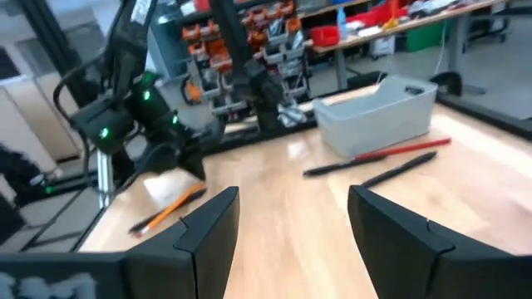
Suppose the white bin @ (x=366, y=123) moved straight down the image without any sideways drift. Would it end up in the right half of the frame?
Yes.
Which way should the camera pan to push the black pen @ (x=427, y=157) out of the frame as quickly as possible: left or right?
Left.
